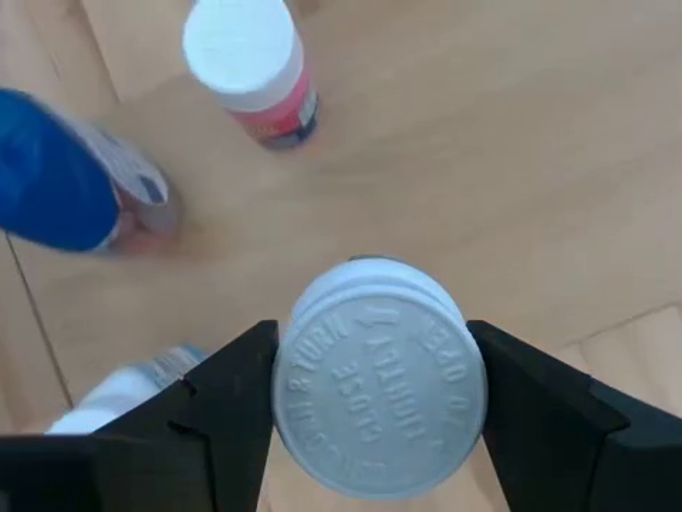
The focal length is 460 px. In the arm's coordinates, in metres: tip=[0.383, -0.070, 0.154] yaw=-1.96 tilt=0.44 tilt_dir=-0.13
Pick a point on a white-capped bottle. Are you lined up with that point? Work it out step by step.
White-capped bottle: pixel (372, 377)
Where the gripper would land: (377, 338)
Error right in the image ≈ -0.001 m
Error up in the image ≈ -0.006 m
Image right, in the arm's axes = (cos(yaw), sin(yaw)) = (cos(-1.96), sin(-1.96)) = (-0.379, -0.925)
Image up, in the arm's axes = (-sin(yaw), cos(yaw)) = (0.925, -0.379)
Move = error right × image right + error up × image up = -0.001 × (-0.379, -0.925) + (-0.006) × (0.925, -0.379) = (-0.005, 0.003) m
Target = tip + move = (0.383, -0.070) + (-0.005, 0.003) = (0.378, -0.067) m
Distance to move = √((-0.005)² + 0.003²) = 0.006 m
Lined up (within 0.02 m)? 0.006 < 0.02, so yes
